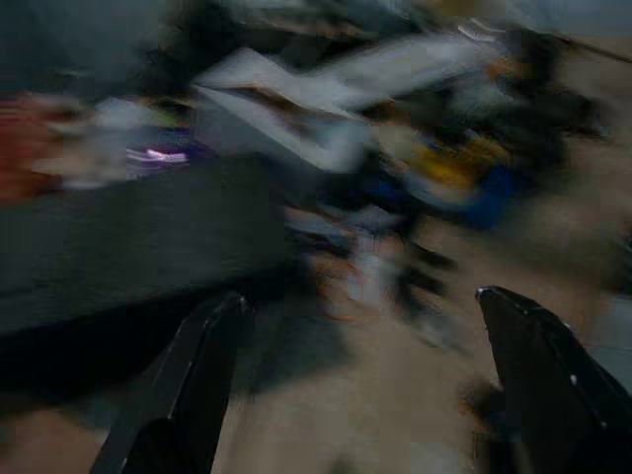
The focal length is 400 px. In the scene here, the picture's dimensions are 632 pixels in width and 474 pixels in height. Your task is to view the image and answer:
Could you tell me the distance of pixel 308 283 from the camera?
24.4 centimetres

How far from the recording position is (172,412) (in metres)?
0.063

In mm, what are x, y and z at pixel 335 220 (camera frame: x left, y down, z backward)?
(-9, -11, -273)

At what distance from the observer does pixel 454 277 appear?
239 millimetres

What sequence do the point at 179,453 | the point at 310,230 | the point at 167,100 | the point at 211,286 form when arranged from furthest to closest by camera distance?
the point at 167,100
the point at 310,230
the point at 211,286
the point at 179,453

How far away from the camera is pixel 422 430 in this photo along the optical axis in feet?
0.567

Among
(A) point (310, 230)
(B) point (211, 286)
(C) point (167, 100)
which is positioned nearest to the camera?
(B) point (211, 286)

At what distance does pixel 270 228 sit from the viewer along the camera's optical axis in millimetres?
196

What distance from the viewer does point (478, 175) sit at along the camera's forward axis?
0.306 metres

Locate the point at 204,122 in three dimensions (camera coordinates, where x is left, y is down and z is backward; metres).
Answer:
(0.086, -0.085, -0.297)

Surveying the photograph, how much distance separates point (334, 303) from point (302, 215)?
75mm

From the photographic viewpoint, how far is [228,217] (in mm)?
209

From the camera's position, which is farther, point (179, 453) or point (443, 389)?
point (443, 389)

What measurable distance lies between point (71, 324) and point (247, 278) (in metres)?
0.070

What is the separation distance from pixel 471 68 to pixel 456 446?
299 millimetres

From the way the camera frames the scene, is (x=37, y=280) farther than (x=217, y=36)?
No

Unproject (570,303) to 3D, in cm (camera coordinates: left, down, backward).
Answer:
(-13.3, 3.5, -21.6)

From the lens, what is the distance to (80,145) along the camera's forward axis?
1.156 ft

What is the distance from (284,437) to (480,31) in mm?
375

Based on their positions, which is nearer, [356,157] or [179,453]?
[179,453]

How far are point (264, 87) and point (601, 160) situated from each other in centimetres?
26.6

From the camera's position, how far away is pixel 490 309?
10.5 centimetres

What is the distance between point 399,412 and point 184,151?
23.4cm
